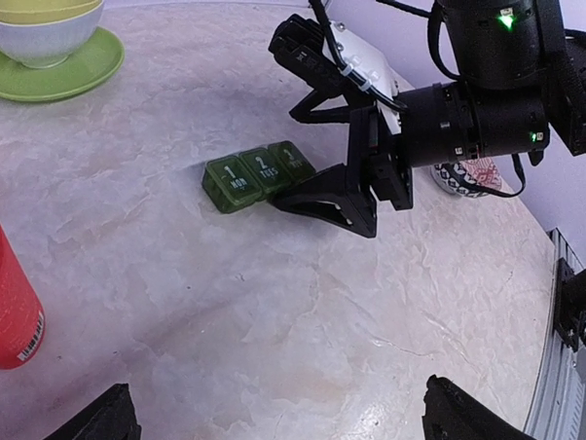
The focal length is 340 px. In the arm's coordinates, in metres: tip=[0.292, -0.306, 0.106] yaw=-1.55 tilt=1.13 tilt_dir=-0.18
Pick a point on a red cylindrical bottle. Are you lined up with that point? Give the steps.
Red cylindrical bottle: at (3, 311)
Spot straight below the gripper: (212, 425)
Gap right in the picture ≈ -0.102 m
Gap up in the picture ≈ 0.022 m
Picture right, in the arm's axes = (cos(yaw), sin(yaw)) = (cos(-1.55), sin(-1.55)) = (0.021, -1.000)
Picture up, in the arm's axes = (-sin(yaw), cos(yaw)) = (1.000, 0.021)
Move = gap right × picture right + gap up × picture up = -0.102 × (0.021, -1.000) + 0.022 × (1.000, 0.021) = (0.020, 0.102) m
New position = tip + move = (0.292, -0.306) + (0.020, 0.102) = (0.312, -0.204) m
Length of the move = √(0.020² + 0.102²) = 0.104 m
Lined up (within 0.02 m)? 0.104 ≥ 0.02, so no
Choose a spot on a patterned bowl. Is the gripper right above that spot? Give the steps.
Patterned bowl: at (487, 172)
Spot straight below the gripper: (212, 425)
Gap right in the picture ≈ 0.333 m
Gap up in the picture ≈ 0.288 m
Picture right, in the arm's axes = (cos(yaw), sin(yaw)) = (cos(-1.55), sin(-1.55)) = (0.021, -1.000)
Picture up, in the arm's axes = (-sin(yaw), cos(yaw)) = (1.000, 0.021)
Move = gap right × picture right + gap up × picture up = 0.333 × (0.021, -1.000) + 0.288 × (1.000, 0.021) = (0.295, -0.327) m
New position = tip + move = (0.292, -0.306) + (0.295, -0.327) = (0.587, -0.633) m
Length of the move = √(0.295² + (-0.327)²) = 0.440 m
Lined up (within 0.02 m)? 0.440 ≥ 0.02, so no
